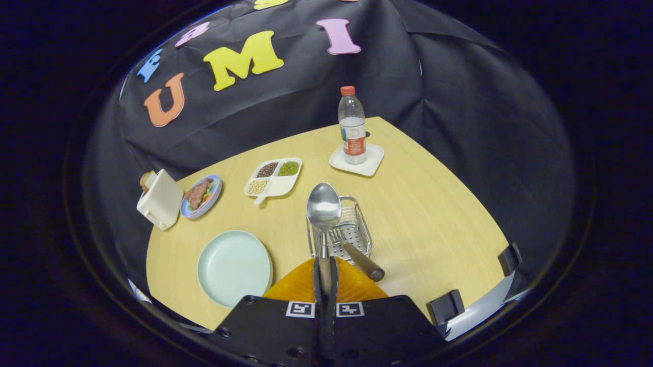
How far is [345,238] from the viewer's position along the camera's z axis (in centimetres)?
26.6

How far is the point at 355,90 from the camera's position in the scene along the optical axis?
66.6 centimetres

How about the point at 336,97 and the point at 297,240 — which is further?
the point at 336,97

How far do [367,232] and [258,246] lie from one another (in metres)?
0.20

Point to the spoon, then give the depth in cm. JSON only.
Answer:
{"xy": [323, 210], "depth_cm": 15.7}

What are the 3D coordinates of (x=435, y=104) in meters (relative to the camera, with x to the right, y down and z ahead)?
(0.534, -0.485, 0.604)

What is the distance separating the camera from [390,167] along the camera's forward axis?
1.262 ft

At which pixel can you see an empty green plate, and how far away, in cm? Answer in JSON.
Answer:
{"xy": [233, 267], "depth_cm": 24.7}

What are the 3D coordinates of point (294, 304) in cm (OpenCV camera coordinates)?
(-1.9, 6.9, 6.0)

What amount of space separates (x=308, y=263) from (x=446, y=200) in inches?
12.03

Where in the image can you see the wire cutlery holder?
[354, 238]

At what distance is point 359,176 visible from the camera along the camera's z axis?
38.7 centimetres

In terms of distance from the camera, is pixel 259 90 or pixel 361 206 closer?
pixel 361 206

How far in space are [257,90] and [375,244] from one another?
2.618ft

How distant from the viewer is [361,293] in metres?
0.08

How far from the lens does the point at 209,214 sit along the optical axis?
38.3 cm

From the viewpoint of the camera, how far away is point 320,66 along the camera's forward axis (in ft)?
1.79

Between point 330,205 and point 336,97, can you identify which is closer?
point 330,205

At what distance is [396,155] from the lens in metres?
0.41

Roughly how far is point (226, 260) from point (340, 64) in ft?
3.02
